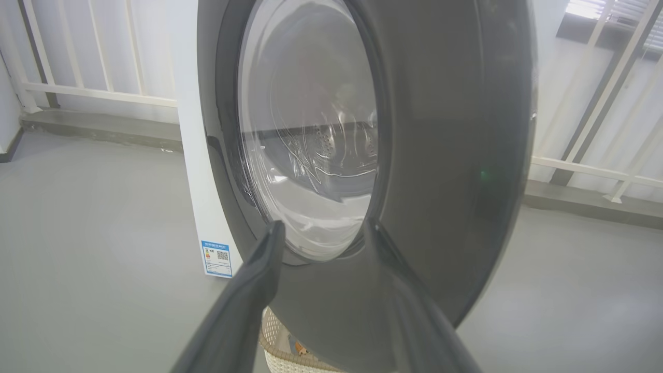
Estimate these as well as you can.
(1) In the actual world, point x=523, y=219 is how far from point x=145, y=213 in mm? Digits only.
Solution: 1622
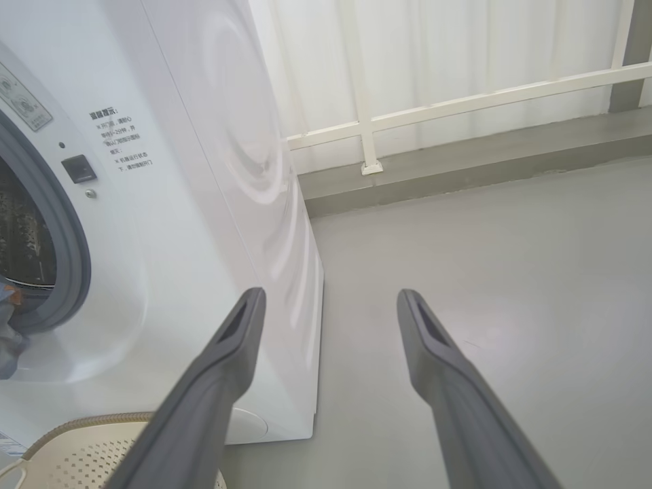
(2) In the actual world, point x=194, y=337 is how far from point x=500, y=208 in mm? Digits only.
Solution: 894
